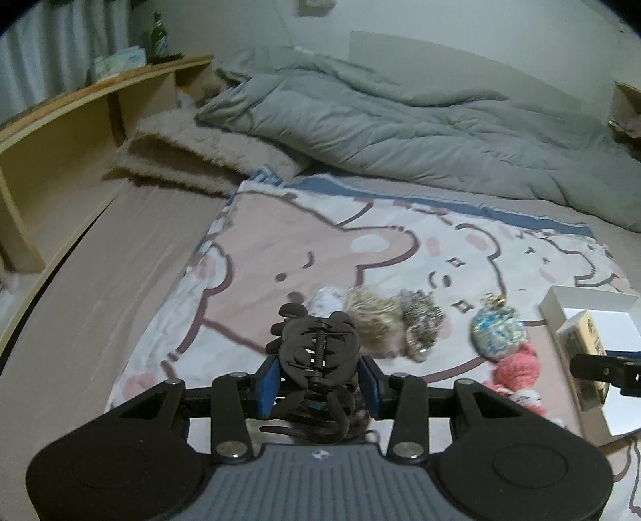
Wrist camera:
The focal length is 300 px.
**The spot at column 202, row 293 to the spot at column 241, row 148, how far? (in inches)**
That's roughly 15.7 inches.

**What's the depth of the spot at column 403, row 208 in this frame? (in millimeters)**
Roughly 579 millimeters.

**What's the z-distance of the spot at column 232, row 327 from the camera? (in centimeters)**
Looks like 38.3 centimeters.

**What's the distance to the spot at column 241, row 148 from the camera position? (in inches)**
I'd say 24.4 inches.

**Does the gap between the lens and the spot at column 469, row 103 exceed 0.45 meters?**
Yes.

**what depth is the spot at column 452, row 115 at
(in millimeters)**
Looks like 838 millimeters.

